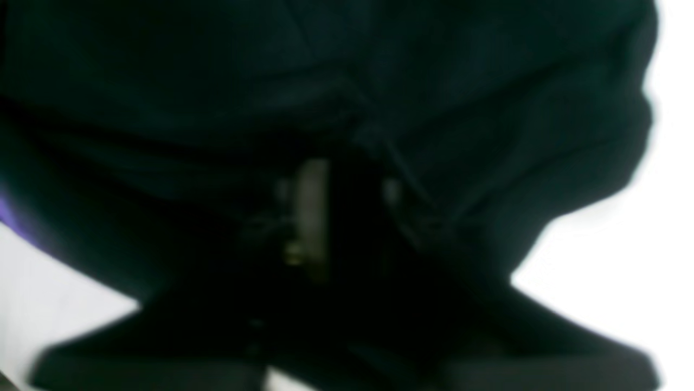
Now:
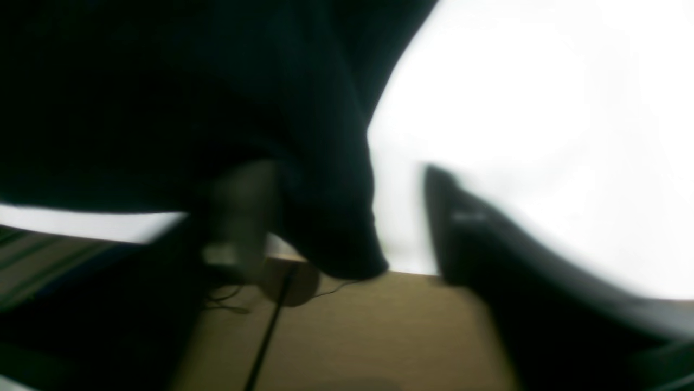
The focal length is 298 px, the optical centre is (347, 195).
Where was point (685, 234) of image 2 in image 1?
out of view
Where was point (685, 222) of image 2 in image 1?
out of view
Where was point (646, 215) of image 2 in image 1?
out of view
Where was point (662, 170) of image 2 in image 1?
out of view
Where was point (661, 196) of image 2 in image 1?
out of view
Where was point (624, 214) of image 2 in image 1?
out of view
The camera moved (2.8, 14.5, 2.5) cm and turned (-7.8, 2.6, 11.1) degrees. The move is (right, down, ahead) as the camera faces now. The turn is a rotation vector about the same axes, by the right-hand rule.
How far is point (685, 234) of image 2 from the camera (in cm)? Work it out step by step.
In image 1: out of view, so can't triangulate
Estimated depth ≈ 17.8 cm
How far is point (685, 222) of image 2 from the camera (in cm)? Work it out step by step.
In image 1: out of view, so can't triangulate
Estimated depth ≈ 17.6 cm
